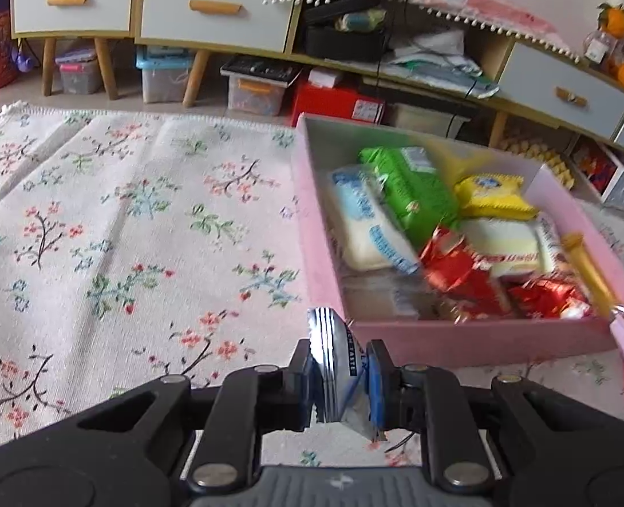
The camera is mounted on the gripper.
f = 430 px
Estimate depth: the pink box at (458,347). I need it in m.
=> Estimated at 0.211 metres.
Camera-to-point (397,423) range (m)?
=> Roughly 0.102 metres.
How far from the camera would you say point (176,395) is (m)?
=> Point (176,395) sits about 0.087 metres away.
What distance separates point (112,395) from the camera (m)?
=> It's about 0.179 metres away.
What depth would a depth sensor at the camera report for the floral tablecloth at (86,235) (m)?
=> I'd estimate 0.244 metres.
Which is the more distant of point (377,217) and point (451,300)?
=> Point (377,217), I'd say.
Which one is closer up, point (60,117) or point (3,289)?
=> Point (3,289) is closer.
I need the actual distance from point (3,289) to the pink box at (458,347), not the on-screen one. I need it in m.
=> Somewhere around 0.260 metres.
